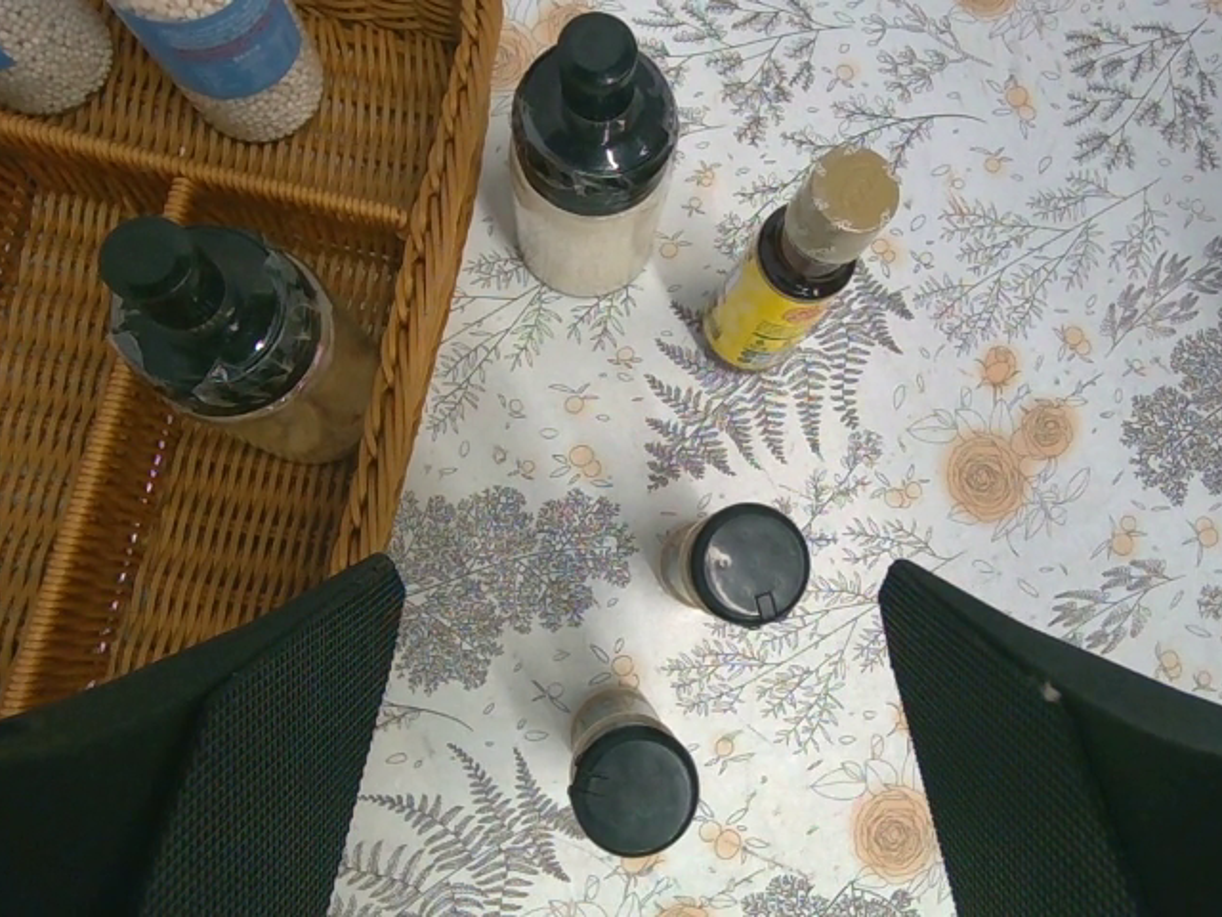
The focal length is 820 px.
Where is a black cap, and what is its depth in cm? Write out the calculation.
Location: (631, 791)
Endpoints: (581, 826), (689, 754)
Size in pixels = √((689 − 581)² + (826 − 754)²) = 130 px
True size ≈ 4.0 cm
Depth = focal length × true size ÷ size in pixels = 820 × 4.0 ÷ 130 = 25.2 cm
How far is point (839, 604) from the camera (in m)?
0.38
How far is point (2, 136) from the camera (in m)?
0.31
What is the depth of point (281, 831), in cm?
10.0
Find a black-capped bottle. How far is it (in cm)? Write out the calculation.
Location: (231, 333)
Endpoints: (195, 418), (275, 248)
Size in pixels = √((275 − 195)² + (418 − 248)²) = 188 px
True size ≈ 5.9 cm
Depth = focal length × true size ÷ size in pixels = 820 × 5.9 ÷ 188 = 25.7 cm
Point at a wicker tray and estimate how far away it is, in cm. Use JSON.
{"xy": [75, 533], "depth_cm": 29.0}
